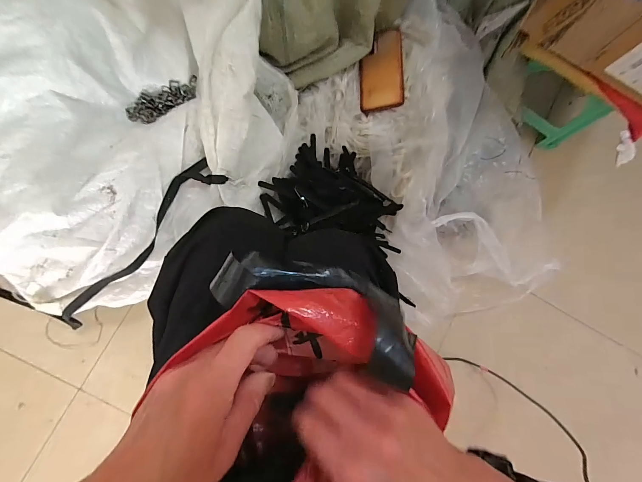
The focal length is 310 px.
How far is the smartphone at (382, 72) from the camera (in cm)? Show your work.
Edge pixels: (381, 32), (382, 110)
Real span across the view ≈ 14.3 cm
Span in the image = √((382 − 381)² + (110 − 32)²) = 78 px
Distance from the camera = focal length × real span / span in the image = 310 × 14.3 / 78 = 56.8 cm
